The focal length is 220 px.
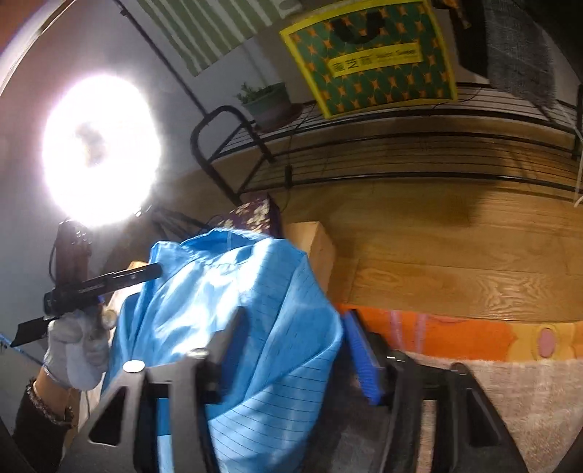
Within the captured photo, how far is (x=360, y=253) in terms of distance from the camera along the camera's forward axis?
0.550 metres

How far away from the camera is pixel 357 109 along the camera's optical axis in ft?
1.446

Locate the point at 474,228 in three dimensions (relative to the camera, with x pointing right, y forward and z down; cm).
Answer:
(45.4, 42.3, -5.0)

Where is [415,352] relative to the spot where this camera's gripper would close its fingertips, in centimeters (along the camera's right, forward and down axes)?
(6.8, -2.5, 2.2)

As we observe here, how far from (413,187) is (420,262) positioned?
0.234 m

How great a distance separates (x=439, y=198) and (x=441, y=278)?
0.233m

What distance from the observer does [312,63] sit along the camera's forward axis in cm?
37.5

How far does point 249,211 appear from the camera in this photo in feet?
1.759

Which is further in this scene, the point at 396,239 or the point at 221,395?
the point at 396,239

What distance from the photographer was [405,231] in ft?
1.701

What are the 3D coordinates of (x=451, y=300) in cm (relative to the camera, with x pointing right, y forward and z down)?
(34.2, 38.6, 11.1)

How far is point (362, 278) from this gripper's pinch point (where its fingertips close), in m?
0.423

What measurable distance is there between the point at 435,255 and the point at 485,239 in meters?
0.150

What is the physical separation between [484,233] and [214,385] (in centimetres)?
61.0

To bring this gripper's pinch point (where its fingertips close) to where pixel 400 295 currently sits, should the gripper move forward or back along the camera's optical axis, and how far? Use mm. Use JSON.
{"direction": "forward", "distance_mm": 321}

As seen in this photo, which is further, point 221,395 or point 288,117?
point 288,117

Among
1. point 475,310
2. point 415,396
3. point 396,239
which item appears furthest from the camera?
point 396,239

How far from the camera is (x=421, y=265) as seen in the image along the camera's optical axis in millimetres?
459

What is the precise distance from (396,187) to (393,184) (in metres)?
0.016

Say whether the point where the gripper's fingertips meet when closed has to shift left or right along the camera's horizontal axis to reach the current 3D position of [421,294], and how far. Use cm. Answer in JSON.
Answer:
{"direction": "right", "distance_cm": 28.1}

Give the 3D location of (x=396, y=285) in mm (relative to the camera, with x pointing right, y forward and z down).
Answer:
(236, 467, 84)

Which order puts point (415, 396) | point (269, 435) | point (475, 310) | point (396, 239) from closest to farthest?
point (415, 396) → point (269, 435) → point (475, 310) → point (396, 239)

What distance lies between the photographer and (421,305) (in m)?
0.416

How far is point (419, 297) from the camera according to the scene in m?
0.427

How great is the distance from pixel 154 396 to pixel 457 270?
1.799 feet

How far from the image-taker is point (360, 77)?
36.8 cm
